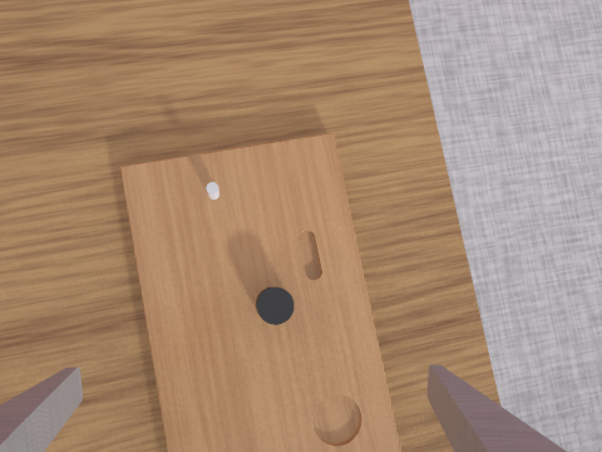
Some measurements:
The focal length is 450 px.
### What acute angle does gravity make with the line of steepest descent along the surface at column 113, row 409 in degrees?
90

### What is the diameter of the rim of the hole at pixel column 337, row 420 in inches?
0.9

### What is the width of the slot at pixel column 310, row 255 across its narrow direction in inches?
0.3

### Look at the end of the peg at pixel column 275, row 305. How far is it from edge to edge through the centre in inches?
0.6

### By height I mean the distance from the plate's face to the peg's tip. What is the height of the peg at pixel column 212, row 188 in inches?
0.6

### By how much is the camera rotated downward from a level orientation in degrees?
79

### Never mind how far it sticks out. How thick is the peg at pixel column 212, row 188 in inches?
0.2

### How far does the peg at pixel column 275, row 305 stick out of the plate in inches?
0.6

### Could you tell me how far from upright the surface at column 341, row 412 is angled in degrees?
90

